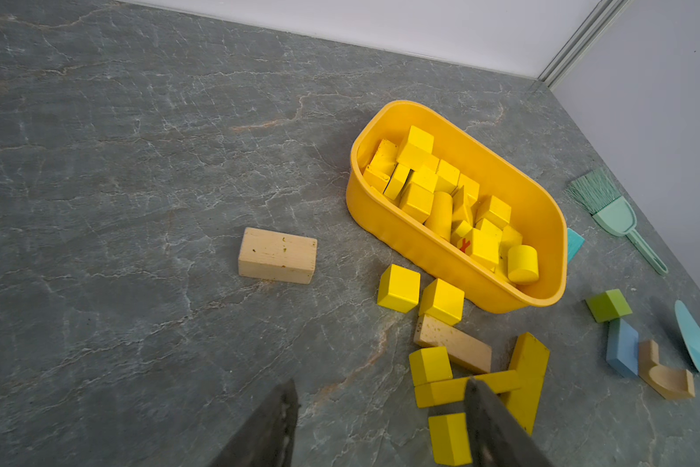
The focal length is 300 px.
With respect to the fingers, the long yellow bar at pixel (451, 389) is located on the right.
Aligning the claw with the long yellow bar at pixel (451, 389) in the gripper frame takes 6.2 cm right and 12.6 cm down.
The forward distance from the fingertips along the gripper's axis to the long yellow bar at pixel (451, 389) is 9.7 cm.
